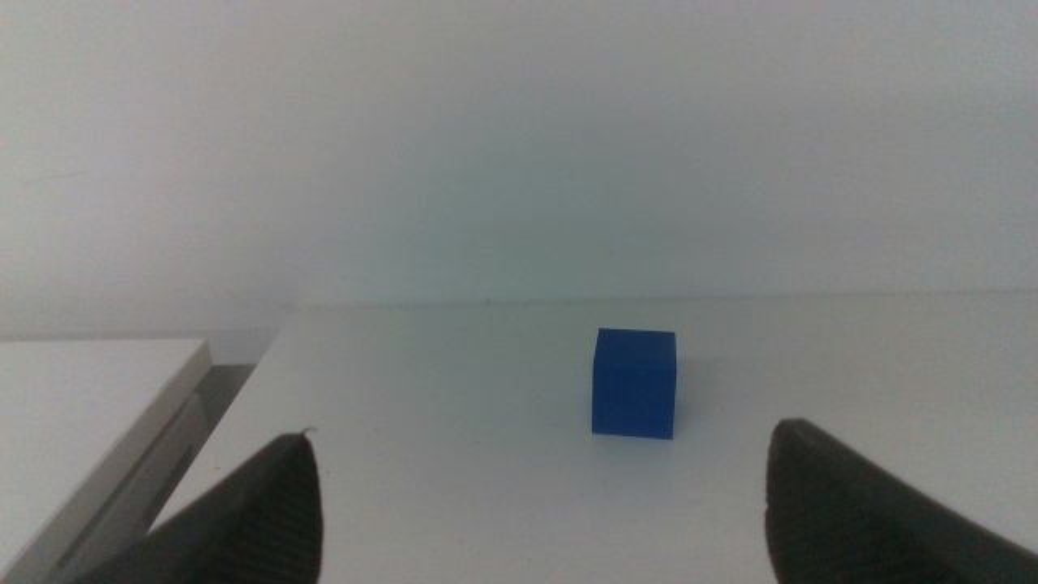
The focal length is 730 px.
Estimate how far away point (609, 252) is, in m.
0.62
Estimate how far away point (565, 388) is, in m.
0.52
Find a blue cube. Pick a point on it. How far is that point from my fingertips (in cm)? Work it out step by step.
Where the fingertips would meet: pixel (550, 472), depth ≈ 11.9 cm
Blue cube: pixel (636, 354), depth ≈ 45.6 cm
Forward = object depth − fingertip depth = 45.6 − 11.9 = 33.7 cm
Right of the fingertips ≈ 6.4 cm
Down from the fingertips ≈ 0.8 cm
Straight-line distance = √(forward² + right² + down²) = √(33.7² + 6.4² + 0.8²) = 34.3 cm
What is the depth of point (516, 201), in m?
0.61
